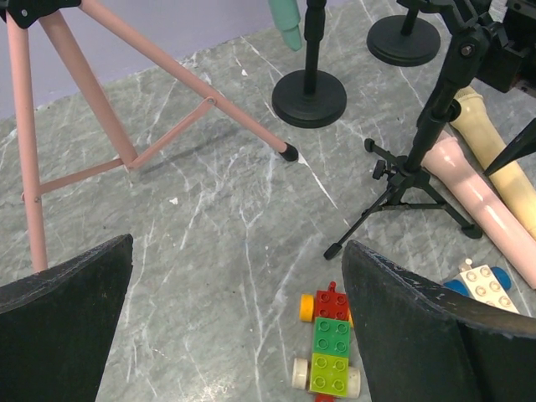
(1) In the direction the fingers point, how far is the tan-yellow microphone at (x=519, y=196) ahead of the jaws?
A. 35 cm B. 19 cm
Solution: B
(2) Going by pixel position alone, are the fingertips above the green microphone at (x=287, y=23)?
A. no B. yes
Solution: A
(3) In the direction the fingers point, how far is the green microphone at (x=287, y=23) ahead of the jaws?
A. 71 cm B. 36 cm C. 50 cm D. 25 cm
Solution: B
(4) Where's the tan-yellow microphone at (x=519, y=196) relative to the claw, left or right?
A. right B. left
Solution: A
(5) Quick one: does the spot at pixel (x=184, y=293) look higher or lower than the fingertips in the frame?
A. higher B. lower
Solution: B
